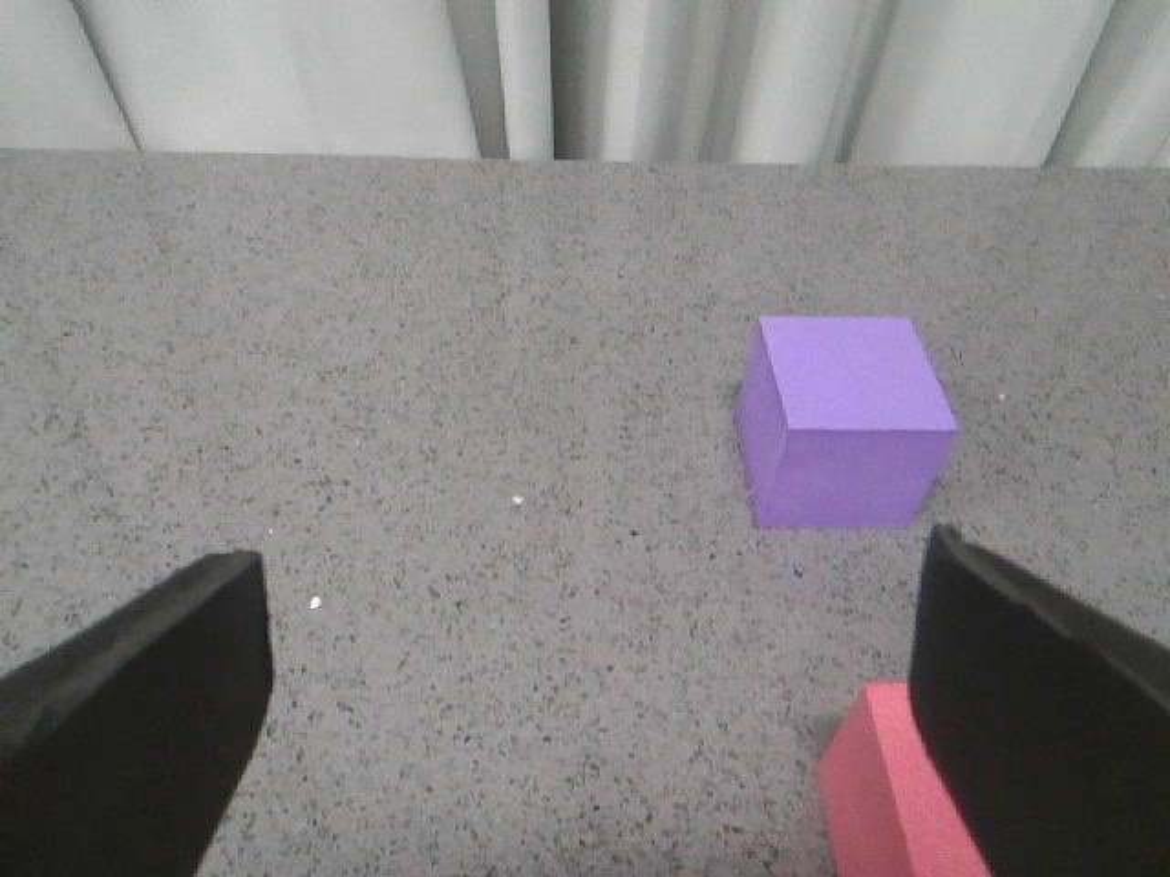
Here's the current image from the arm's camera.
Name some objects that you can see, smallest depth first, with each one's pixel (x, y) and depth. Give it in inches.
- red block: [889, 812], 9.1 in
- purple cube: [850, 421], 12.4 in

